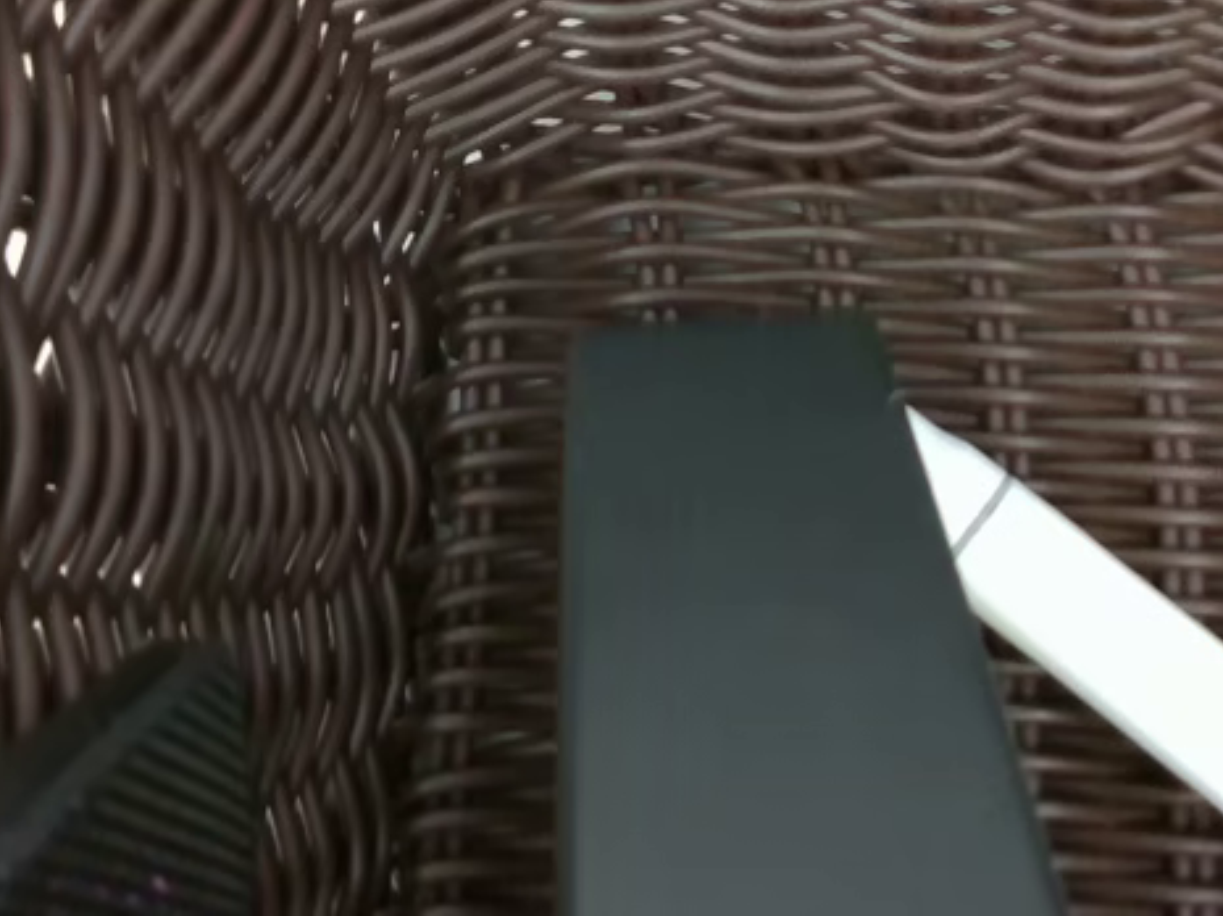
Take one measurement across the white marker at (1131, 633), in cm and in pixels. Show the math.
Actual size ~ 1.6 cm
Endpoints: (1079, 699), (1163, 595)
Size in the image = sqrt((1163 - 1079)**2 + (699 - 595)**2) = 134 px
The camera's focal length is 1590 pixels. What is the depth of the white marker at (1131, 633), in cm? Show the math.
Distance = focal length * actual size / size in the image = 1590 * 1.6 / 134 = 19.0 cm
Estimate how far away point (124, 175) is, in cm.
15.6
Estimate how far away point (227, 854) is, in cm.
10.8
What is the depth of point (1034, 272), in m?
0.21
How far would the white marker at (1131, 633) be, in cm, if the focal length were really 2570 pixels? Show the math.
Distance = focal length * actual size / size in the image = 2570 * 1.6 / 134 = 30.7 cm
